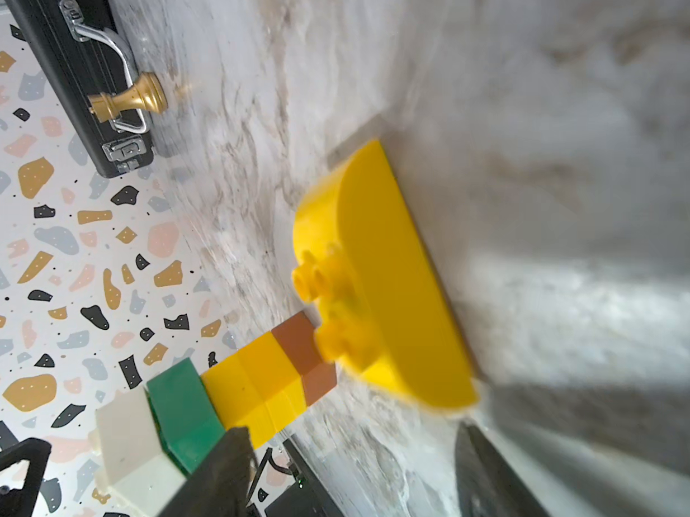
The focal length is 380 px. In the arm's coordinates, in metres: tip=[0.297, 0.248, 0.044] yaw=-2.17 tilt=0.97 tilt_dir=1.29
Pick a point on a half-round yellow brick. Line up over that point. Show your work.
Half-round yellow brick: at (383, 276)
Where the gripper would land: (443, 376)
Offset right in the picture ≈ -0.012 m
Offset up in the picture ≈ 0.038 m
Picture right, in the arm's axes = (cos(yaw), sin(yaw)) = (cos(-2.17), sin(-2.17)) = (-0.564, -0.826)
Picture up, in the arm's axes = (-sin(yaw), cos(yaw)) = (0.826, -0.564)
Move = offset right × picture right + offset up × picture up = -0.012 × (-0.564, -0.826) + 0.038 × (0.826, -0.564) = (0.038, -0.012) m
New position = tip + move = (0.297, 0.248) + (0.038, -0.012) = (0.335, 0.236) m
Length of the move = √(0.038² + (-0.012)²) = 0.040 m
Lined up to begin with (within 0.02 m)? 0.040 ≥ 0.02, so no
